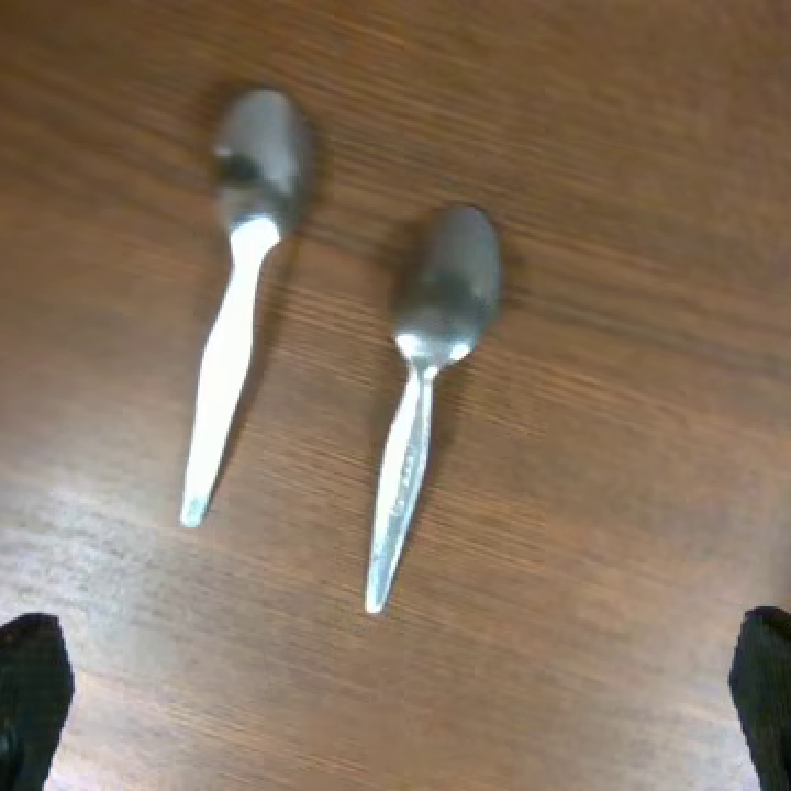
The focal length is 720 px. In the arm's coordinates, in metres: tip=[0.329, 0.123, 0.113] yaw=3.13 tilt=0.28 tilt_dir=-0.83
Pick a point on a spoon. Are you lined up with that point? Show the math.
Spoon: pixel (444, 310)
Where the gripper would land: (483, 408)
Offset right in the picture: about -0.011 m
Offset up in the picture: about 0.030 m
Picture right, in the arm's axes = (cos(yaw), sin(yaw)) = (cos(3.13), sin(3.13)) = (-1.000, 0.012)
Picture up, in the arm's axes = (-sin(yaw), cos(yaw)) = (-0.012, -1.000)
Move = offset right * picture right + offset up * picture up = -0.011 * (-1.000, 0.012) + 0.030 * (-0.012, -1.000) = (0.011, -0.030) m
New position = tip + move = (0.329, 0.123) + (0.011, -0.030) = (0.340, 0.093) m
Length of the move = sqrt(0.011^2 + (-0.030)^2) = 0.032 m
Lined up (within 0.02 m)? 0.032 >= 0.02, so no
